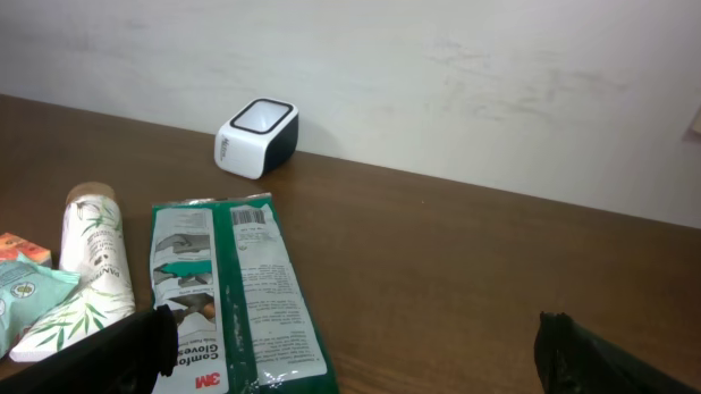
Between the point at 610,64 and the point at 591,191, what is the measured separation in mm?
190

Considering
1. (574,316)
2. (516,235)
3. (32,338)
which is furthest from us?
(516,235)

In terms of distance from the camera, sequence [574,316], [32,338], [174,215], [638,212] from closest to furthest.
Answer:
1. [32,338]
2. [574,316]
3. [174,215]
4. [638,212]

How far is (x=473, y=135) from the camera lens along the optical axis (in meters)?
0.57

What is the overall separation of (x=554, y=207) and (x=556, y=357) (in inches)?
21.80

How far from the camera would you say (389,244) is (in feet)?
1.43

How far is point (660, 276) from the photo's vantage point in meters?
0.44

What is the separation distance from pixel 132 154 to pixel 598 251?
27.00 inches

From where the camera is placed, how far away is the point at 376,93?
1.904 feet

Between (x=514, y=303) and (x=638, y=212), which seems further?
(x=638, y=212)

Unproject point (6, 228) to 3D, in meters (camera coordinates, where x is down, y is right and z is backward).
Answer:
(0.034, -0.367, -0.384)

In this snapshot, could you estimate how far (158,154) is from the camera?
586 mm

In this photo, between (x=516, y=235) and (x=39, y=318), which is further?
(x=516, y=235)

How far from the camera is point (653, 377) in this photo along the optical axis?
0.06 m

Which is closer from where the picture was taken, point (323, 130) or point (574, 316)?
point (574, 316)

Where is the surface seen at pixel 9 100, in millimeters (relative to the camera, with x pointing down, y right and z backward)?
(-197, -696, -736)

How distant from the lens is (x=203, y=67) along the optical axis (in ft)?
2.07

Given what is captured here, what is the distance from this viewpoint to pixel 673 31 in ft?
1.50

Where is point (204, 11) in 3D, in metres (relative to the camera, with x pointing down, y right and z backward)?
(-0.297, -0.234, -0.585)

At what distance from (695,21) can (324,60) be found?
1.556 ft

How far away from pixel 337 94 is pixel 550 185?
36.9cm

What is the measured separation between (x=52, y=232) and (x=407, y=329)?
38.5cm

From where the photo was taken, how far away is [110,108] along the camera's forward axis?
2.348 ft
